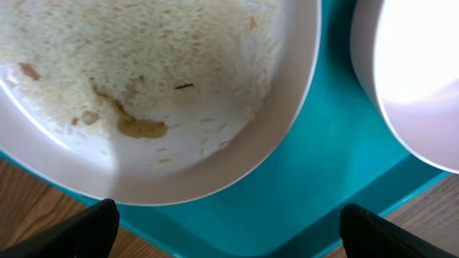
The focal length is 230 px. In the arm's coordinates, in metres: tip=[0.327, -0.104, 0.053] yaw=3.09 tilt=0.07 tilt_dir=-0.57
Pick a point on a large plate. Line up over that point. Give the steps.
Large plate: at (238, 138)
Where the gripper would land: (234, 147)
Offset right in the picture ≈ 0.003 m
Offset up in the picture ≈ 0.006 m
Picture right, in the arm's axes = (cos(yaw), sin(yaw)) = (cos(3.09), sin(3.09)) = (-0.999, 0.052)
Picture up, in the arm's axes = (-sin(yaw), cos(yaw)) = (-0.052, -0.999)
Move = offset right · picture right + offset up · picture up = 0.003 · (-0.999, 0.052) + 0.006 · (-0.052, -0.999) = (-0.003, -0.006) m
New position = tip + move = (0.327, -0.104) + (-0.003, -0.006) = (0.324, -0.110) m
Distance to move = √((-0.003)² + (-0.006)²) = 0.007 m
Lined up before moving (within 0.02 m)? 0.007 < 0.02, so yes
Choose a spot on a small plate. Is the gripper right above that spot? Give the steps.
Small plate: at (423, 79)
Where the gripper would land: (234, 147)
Offset right in the picture ≈ 0.104 m
Offset up in the picture ≈ 0.044 m
Picture right, in the arm's axes = (cos(yaw), sin(yaw)) = (cos(3.09), sin(3.09)) = (-0.999, 0.052)
Picture up, in the arm's axes = (-sin(yaw), cos(yaw)) = (-0.052, -0.999)
Move = offset right · picture right + offset up · picture up = 0.104 · (-0.999, 0.052) + 0.044 · (-0.052, -0.999) = (-0.106, -0.039) m
New position = tip + move = (0.327, -0.104) + (-0.106, -0.039) = (0.221, -0.143) m
Distance to move = √((-0.106)² + (-0.039)²) = 0.113 m
Lined up (within 0.02 m)? 0.113 ≥ 0.02, so no
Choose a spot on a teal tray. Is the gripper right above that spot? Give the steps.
Teal tray: at (301, 193)
Where the gripper would land: (234, 147)
Offset right in the picture ≈ 0.048 m
Offset up in the picture ≈ -0.040 m
Picture right, in the arm's axes = (cos(yaw), sin(yaw)) = (cos(3.09), sin(3.09)) = (-0.999, 0.052)
Picture up, in the arm's axes = (-sin(yaw), cos(yaw)) = (-0.052, -0.999)
Move = offset right · picture right + offset up · picture up = 0.048 · (-0.999, 0.052) + (-0.040) · (-0.052, -0.999) = (-0.046, 0.042) m
New position = tip + move = (0.327, -0.104) + (-0.046, 0.042) = (0.281, -0.062) m
Distance to move = √((-0.046)² + 0.042²) = 0.062 m
Lined up (within 0.02 m)? 0.062 ≥ 0.02, so no
